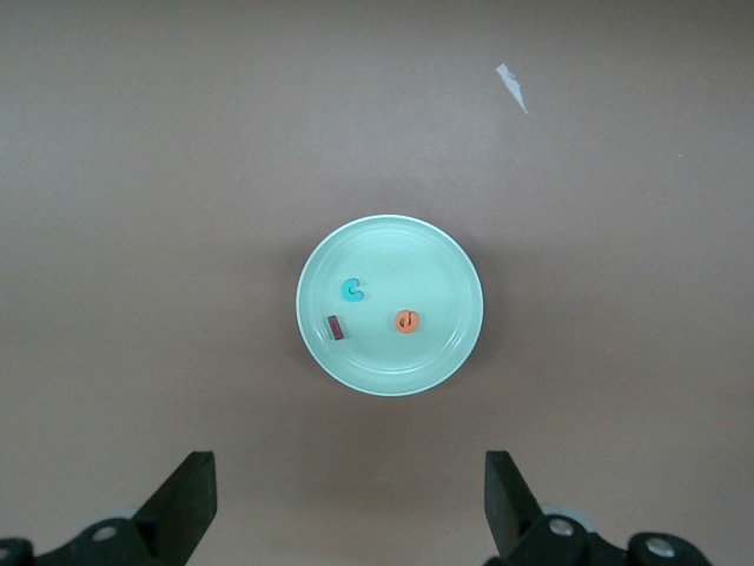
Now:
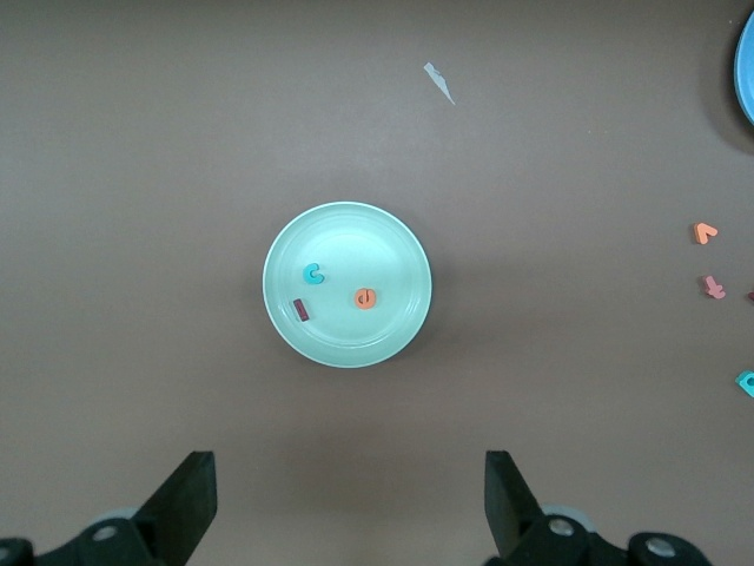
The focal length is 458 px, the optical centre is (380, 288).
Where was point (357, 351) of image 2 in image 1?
[393, 378]
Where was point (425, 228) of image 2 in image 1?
[481, 249]
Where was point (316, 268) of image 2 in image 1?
[356, 284]
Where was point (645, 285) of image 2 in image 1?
[723, 334]
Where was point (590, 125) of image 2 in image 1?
[682, 148]
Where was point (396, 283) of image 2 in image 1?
[442, 308]
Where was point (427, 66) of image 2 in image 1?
[500, 68]
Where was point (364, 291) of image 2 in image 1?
[406, 314]
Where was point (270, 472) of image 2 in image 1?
[287, 494]
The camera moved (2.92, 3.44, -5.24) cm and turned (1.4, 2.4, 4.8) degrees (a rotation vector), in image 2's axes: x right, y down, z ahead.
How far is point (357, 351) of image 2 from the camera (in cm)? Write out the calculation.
In image 1: (393, 378)
Lens distortion: small
Corrected for the turn = (393, 378) rotated by (-1.4, -2.4, -4.8) degrees = (382, 389)
Shift in y = 389 − 351 = 38 px
Pixels from centre = 389 − 288 = 101 px
Depth = (focal length × move down − pixels from centre × move ahead) / shift = (458 × 3.44 − 101 × (-5.24)) / 38 = (1575.52 − (-529.24)) / 38 = 2104.76 / 38 = 55.4 cm
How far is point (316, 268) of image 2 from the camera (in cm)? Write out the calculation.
In image 1: (356, 284)
Lens distortion: small
Corrected for the turn = (356, 284) rotated by (-1.4, -2.4, -4.8) degrees = (337, 298)
Shift in y = 298 − 268 = 30 px
Pixels from centre = 298 − 288 = 10 px
Depth = (focal length × move down − pixels from centre × move ahead) / shift = (458 × 3.44 − 10 × (-5.24)) / 30 = (1575.52 − (-52.4)) / 30 = 1627.92 / 30 = 54.3 cm
